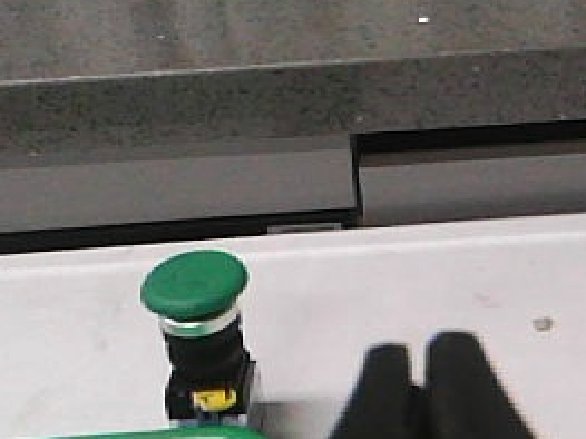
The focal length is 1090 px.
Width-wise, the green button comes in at 4 cm.
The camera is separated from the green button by 40 cm.
